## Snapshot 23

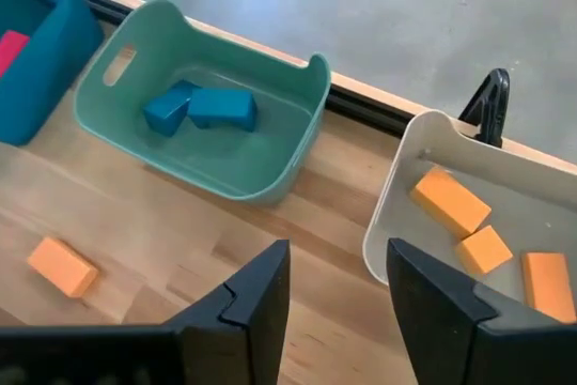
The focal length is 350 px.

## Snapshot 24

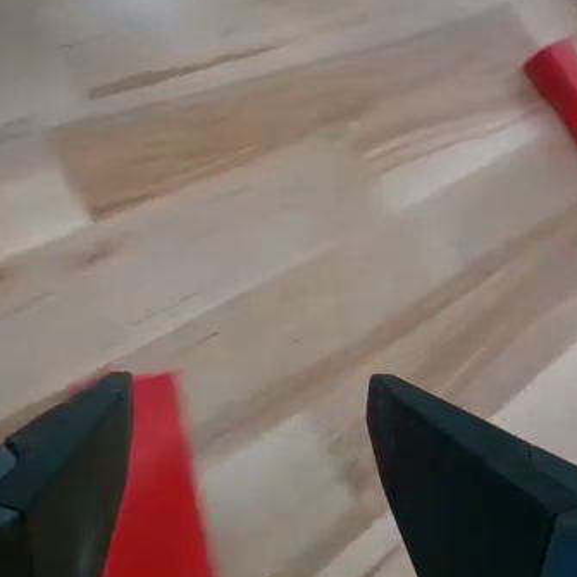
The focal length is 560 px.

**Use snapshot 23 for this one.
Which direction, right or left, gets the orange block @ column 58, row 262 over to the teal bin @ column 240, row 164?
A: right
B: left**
A

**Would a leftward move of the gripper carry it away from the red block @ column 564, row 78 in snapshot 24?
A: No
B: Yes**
B

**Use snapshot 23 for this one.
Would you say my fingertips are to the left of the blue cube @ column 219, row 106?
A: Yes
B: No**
B

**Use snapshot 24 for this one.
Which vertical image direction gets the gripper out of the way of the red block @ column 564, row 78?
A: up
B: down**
B

